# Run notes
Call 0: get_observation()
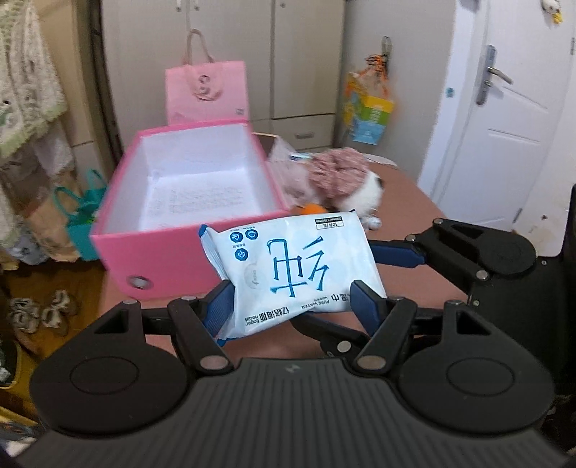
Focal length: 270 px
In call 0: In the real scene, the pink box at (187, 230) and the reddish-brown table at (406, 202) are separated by 41 cm, point to point.
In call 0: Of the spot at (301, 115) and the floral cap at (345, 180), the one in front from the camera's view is the floral cap at (345, 180).
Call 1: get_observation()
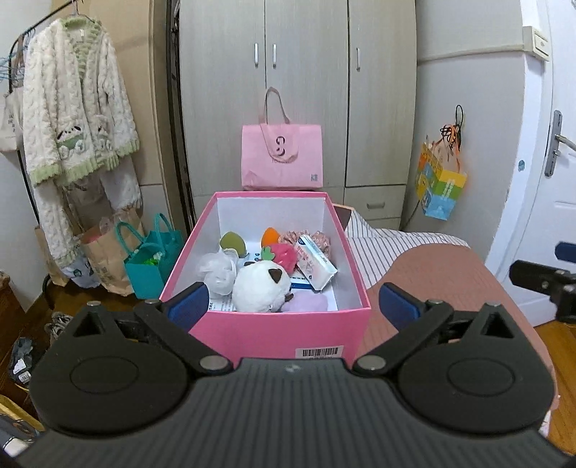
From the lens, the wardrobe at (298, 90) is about 102 cm away.
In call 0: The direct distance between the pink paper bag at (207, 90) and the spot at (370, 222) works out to 84 cm.
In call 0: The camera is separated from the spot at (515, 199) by 108 cm.
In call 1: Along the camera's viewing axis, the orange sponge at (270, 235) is 47 cm out.
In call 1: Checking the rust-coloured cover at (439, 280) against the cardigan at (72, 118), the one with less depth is the rust-coloured cover.
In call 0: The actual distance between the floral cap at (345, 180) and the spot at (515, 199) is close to 134 cm.
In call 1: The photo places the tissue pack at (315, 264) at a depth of 39 cm.
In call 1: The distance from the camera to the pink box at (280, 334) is 24 cm.
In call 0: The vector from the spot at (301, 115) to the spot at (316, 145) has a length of 21 cm.
